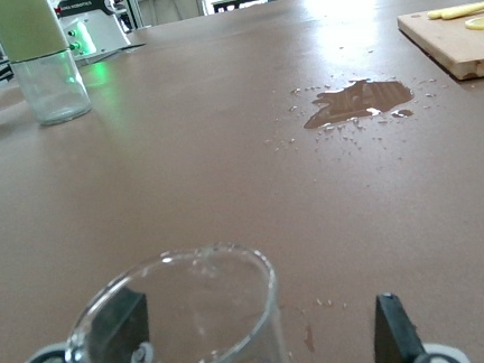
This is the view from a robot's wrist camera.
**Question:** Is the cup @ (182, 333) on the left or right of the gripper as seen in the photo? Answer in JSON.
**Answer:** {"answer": "left"}

